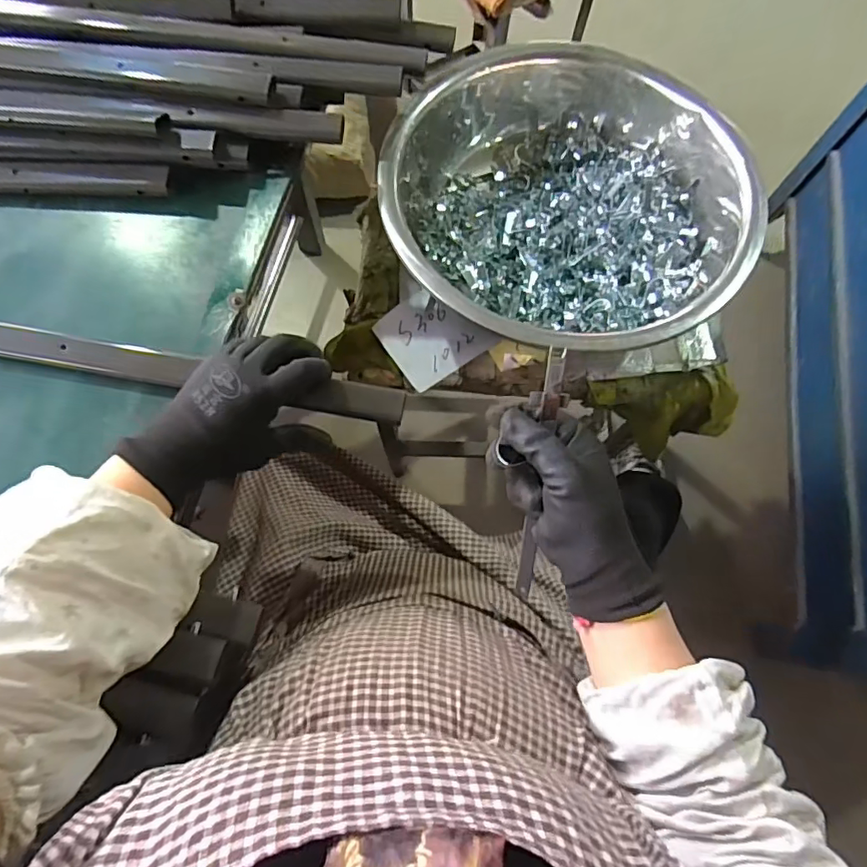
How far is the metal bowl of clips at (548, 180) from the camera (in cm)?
58.3
